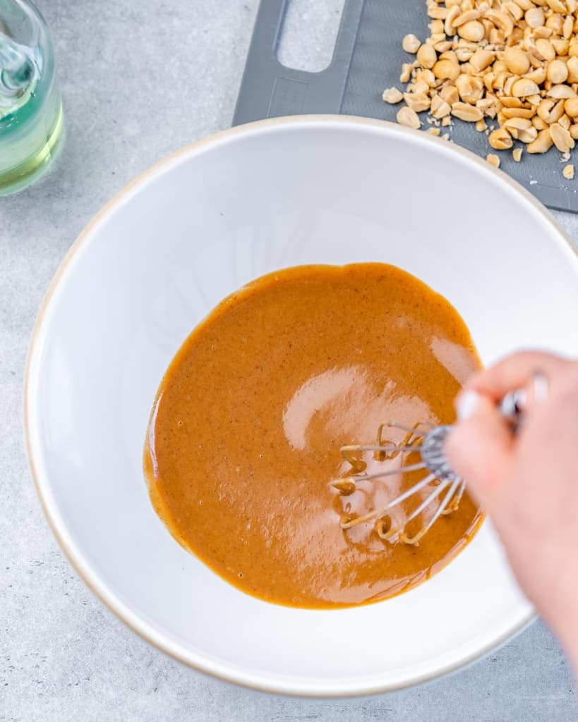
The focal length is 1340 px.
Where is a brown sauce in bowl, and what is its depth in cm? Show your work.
Location: (298, 425)
Edge pixels: (243, 590), (372, 264)
Size in the image = sqrt((372 - 243)**2 + (590 - 264)**2) = 351 px
Actual size ~ 15.5 cm
Distance = focal length * actual size / size in the image = 1340 * 15.5 / 351 = 59.2 cm
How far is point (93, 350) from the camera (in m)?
0.564
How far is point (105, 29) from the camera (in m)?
0.640
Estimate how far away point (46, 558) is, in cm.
61.2
